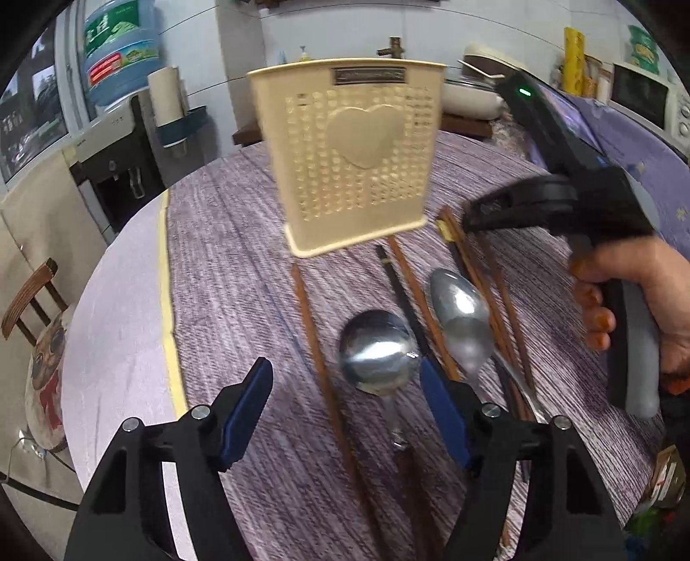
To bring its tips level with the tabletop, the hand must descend 2.4 centimeters.
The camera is 14.5 centimeters above the tabletop.
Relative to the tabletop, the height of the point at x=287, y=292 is 0.0 centimeters.
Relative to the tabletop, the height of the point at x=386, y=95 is 12.4 centimeters.
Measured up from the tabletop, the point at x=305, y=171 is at 7.4 centimeters.
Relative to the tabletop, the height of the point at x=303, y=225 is 2.9 centimeters.
